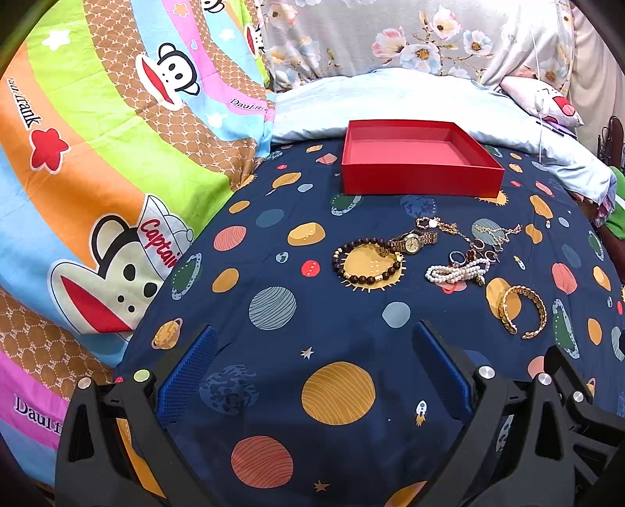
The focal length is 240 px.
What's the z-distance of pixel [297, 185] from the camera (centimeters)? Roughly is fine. approximately 38 centimetres
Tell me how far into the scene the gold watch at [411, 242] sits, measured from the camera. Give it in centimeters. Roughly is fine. approximately 24 centimetres
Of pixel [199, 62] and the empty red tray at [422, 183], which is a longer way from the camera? pixel [199, 62]
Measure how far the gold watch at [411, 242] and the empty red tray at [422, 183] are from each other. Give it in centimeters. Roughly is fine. approximately 11 centimetres
